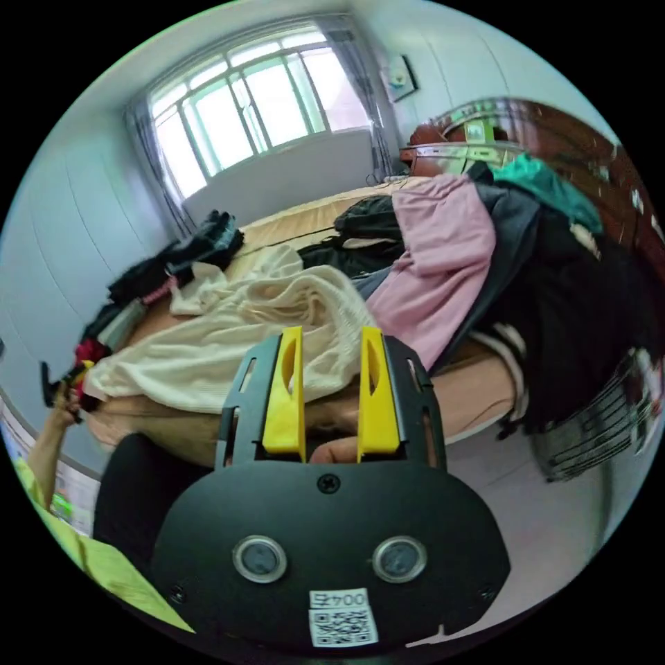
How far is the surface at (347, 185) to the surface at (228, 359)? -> 2.575 metres
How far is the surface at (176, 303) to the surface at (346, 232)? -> 0.840 metres
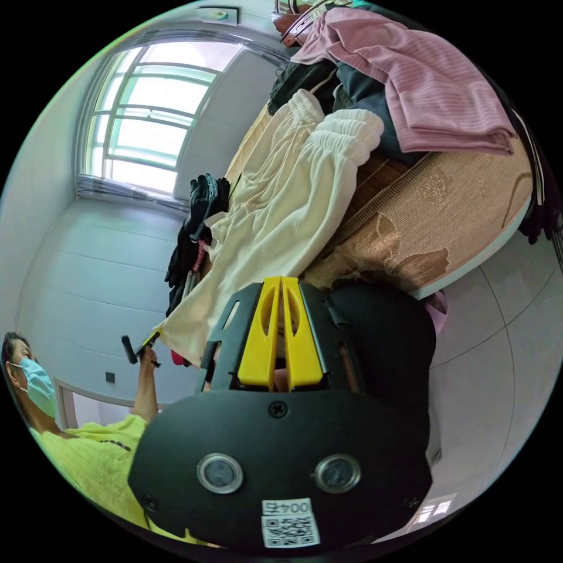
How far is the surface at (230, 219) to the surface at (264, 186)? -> 0.220 metres
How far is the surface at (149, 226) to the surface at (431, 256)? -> 3.354 metres
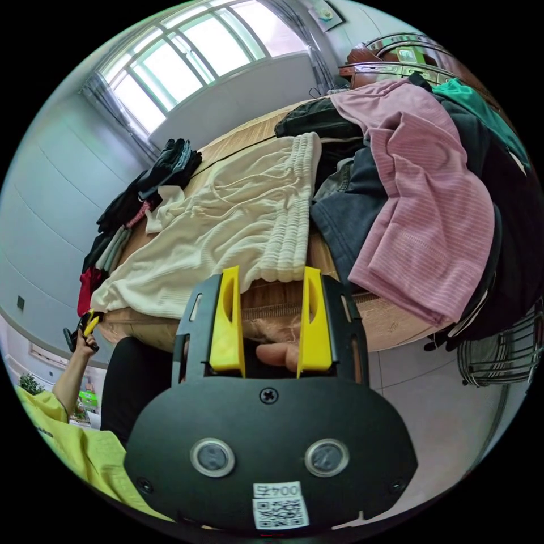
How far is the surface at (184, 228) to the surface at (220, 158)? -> 0.672 metres
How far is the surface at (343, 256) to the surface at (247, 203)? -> 0.245 metres
